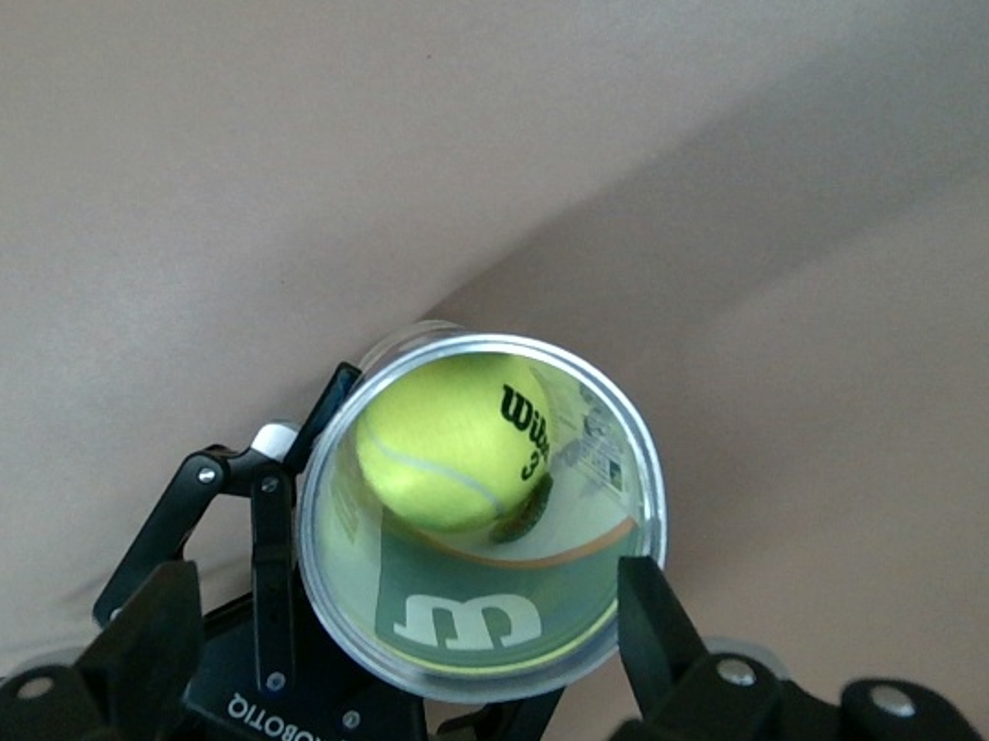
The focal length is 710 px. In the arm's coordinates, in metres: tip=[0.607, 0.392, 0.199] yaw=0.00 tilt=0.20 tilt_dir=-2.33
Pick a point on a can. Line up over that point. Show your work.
Can: at (458, 619)
Spot straight below the gripper: (435, 487)
Offset right in the image ≈ 0.008 m
Offset up in the image ≈ -0.027 m
Image right, in the arm's axes = (cos(yaw), sin(yaw)) = (cos(0.00), sin(0.00)) = (1.000, 0.000)
Image up, in the arm's axes = (-sin(yaw), cos(yaw)) = (0.000, 1.000)
Move = offset right × image right + offset up × image up = 0.008 × (1.000, 0.000) + (-0.027) × (0.000, 1.000) = (0.008, -0.027) m
New position = tip + move = (0.607, 0.392) + (0.008, -0.027) = (0.615, 0.365) m
Distance to move = √(0.008² + (-0.027)²) = 0.028 m
Lined up already (within 0.02 m)? 0.028 ≥ 0.02, so no
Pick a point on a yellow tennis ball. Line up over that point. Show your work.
Yellow tennis ball: at (455, 441)
Spot straight below the gripper: (435, 487)
Offset right in the image ≈ 0.005 m
Offset up in the image ≈ 0.013 m
Image right, in the arm's axes = (cos(yaw), sin(yaw)) = (cos(0.00), sin(0.00)) = (1.000, 0.000)
Image up, in the arm's axes = (-sin(yaw), cos(yaw)) = (0.000, 1.000)
Move = offset right × image right + offset up × image up = 0.005 × (1.000, 0.000) + 0.013 × (0.000, 1.000) = (0.005, 0.013) m
New position = tip + move = (0.607, 0.392) + (0.005, 0.013) = (0.612, 0.405) m
Distance to move = √(0.005² + 0.013²) = 0.014 m
Lined up already (within 0.02 m)? 0.014 < 0.02, so yes
